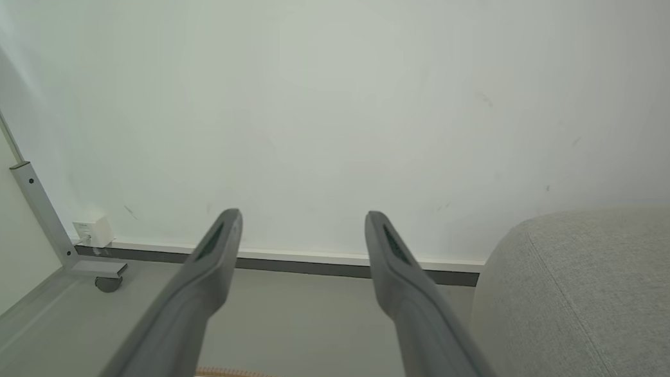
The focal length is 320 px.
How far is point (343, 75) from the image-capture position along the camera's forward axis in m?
0.601

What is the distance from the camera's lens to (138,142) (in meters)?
0.743

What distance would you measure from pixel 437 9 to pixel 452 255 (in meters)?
0.501

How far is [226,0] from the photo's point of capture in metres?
0.573

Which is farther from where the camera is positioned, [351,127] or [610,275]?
[351,127]

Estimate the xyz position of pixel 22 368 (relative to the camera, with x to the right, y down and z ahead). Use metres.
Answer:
(-0.695, 0.402, 0.603)

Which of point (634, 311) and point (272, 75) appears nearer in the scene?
point (634, 311)

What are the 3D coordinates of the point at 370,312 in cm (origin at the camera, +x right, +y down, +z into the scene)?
(7.8, 28.0, 71.2)

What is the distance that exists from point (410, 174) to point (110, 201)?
2.697 feet

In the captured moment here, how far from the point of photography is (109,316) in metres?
0.734

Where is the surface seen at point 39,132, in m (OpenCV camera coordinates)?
(-0.809, -0.155, 0.783)

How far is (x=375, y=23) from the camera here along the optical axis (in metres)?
0.555

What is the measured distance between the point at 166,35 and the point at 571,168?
0.823 meters

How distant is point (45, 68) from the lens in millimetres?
696

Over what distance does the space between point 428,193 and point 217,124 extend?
1.578 ft

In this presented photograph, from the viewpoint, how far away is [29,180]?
2.276 ft

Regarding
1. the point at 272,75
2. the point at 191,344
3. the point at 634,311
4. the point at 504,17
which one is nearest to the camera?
the point at 191,344

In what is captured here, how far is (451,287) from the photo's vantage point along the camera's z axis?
2.483ft

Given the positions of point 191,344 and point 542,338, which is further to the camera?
point 542,338

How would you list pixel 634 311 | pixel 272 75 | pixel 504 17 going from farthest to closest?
pixel 272 75
pixel 504 17
pixel 634 311

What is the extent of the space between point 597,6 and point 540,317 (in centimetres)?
47.7

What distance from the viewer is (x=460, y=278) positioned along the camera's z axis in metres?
0.756

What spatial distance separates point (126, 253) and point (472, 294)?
97.2cm
